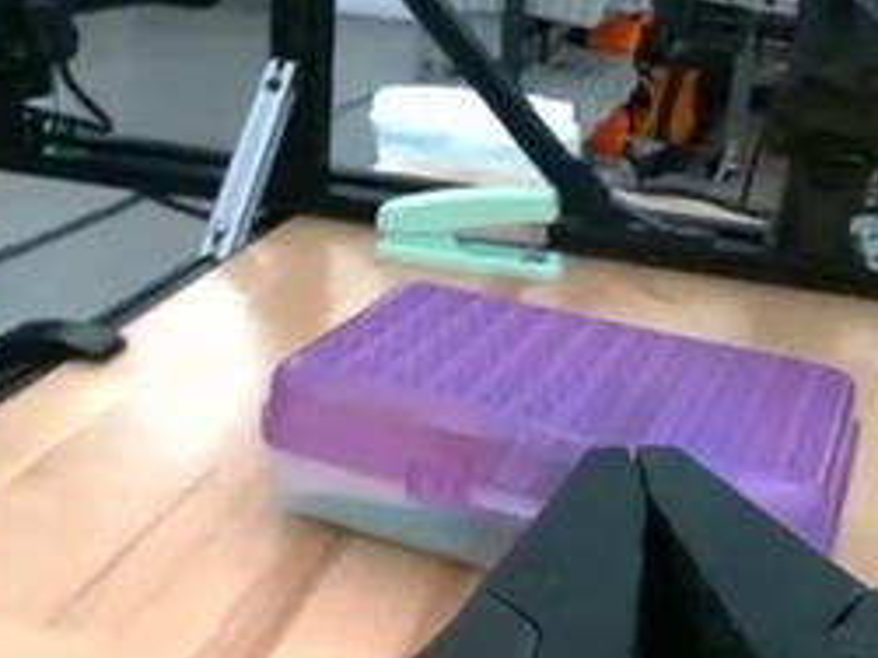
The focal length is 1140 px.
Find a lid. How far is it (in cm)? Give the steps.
Location: (463, 390)
Endpoints: (277, 369), (849, 464)
Size in pixels = sqrt((849 - 277)^2 + (464 - 369)^2) = 580 px
Real size ≈ 20.8 cm
Distance from the camera = focal length * real size / size in pixels = 1140 * 20.8 / 580 = 40.9 cm
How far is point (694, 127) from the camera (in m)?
3.82
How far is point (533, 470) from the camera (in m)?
0.38
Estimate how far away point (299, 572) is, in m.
0.40
